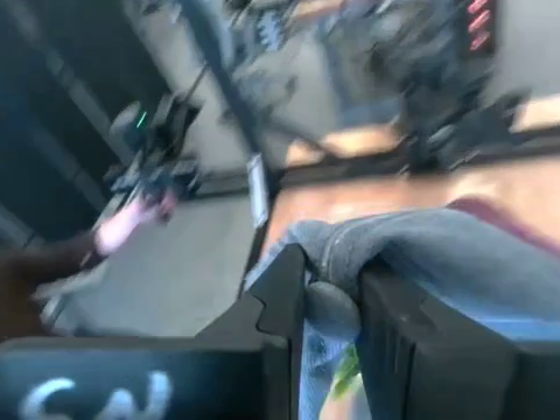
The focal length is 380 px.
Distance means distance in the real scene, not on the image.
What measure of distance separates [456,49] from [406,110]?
13.7 centimetres

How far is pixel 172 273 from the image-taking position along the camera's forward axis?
1.954m

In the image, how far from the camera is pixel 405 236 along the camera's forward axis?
0.316 feet

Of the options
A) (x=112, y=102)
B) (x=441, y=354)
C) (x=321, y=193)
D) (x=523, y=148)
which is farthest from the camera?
(x=112, y=102)

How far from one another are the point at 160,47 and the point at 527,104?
2.125m

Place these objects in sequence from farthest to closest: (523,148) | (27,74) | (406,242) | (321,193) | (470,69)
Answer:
(27,74) > (321,193) > (523,148) > (470,69) > (406,242)

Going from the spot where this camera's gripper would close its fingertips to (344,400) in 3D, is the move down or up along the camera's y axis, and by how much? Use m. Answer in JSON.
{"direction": "down", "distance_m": 0.254}

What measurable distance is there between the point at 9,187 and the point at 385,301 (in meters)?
2.021

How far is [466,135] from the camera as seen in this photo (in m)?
0.600

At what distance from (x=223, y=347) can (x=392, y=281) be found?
0.175 feet

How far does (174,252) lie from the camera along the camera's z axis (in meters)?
2.071

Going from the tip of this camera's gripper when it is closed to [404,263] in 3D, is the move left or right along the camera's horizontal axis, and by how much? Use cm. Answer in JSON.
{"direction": "right", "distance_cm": 2.0}

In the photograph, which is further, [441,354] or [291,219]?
[291,219]

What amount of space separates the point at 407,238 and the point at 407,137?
70.8 centimetres

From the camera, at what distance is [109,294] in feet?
6.613

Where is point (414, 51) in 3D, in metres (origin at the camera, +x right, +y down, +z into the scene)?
(0.217, -0.255, 0.605)

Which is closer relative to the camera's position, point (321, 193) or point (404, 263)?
point (404, 263)

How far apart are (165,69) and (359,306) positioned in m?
2.625

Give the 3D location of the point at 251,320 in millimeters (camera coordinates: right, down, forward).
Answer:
(-5, 19, 65)

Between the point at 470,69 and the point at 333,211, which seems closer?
the point at 470,69

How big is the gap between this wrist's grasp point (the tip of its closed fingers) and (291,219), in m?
0.759

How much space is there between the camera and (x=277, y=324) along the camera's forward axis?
0.064 meters

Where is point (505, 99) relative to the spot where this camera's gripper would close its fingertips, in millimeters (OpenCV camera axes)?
(335, -188, 465)

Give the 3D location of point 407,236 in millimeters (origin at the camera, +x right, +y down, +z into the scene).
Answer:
(33, 7, 97)

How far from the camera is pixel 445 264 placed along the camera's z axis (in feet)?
0.326

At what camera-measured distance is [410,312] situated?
0.067 m

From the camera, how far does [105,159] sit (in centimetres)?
208.2
